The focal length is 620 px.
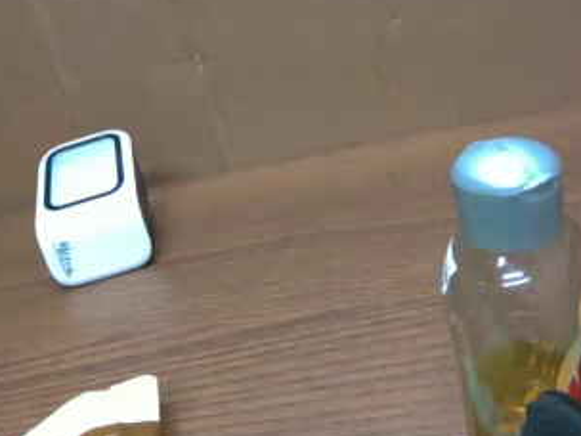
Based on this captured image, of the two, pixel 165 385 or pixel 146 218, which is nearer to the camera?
pixel 165 385

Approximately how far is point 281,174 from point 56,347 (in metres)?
0.267

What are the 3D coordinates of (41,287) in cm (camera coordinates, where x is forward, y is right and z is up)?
(52.4, -21.7, -6.1)

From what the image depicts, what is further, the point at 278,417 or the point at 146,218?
the point at 146,218

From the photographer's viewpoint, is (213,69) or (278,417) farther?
(213,69)

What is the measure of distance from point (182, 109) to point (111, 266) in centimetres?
19.5

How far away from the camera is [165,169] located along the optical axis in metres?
0.660

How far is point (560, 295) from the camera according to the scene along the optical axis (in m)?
0.196

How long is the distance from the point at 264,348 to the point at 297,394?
4.8 centimetres

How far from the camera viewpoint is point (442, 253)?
435 mm

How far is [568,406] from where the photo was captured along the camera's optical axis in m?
0.090

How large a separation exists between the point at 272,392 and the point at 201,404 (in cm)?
4.2

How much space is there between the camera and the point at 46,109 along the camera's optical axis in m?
0.637

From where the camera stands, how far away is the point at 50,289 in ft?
1.703

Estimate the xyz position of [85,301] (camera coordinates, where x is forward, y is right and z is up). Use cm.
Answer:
(48.8, -16.5, -6.7)

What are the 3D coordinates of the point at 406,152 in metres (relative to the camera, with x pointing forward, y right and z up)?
(0.585, 0.105, 0.061)

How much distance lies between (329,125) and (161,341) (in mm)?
292

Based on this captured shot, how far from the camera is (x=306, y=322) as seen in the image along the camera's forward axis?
1.327 ft

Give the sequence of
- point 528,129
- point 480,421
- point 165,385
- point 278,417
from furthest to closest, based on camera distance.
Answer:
point 528,129 > point 165,385 > point 278,417 > point 480,421

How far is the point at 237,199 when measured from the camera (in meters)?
0.582

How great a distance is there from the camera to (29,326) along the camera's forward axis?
1.560 ft

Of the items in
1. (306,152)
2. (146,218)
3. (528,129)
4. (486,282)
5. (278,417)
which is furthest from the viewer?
(306,152)

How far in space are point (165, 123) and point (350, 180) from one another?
0.207 metres
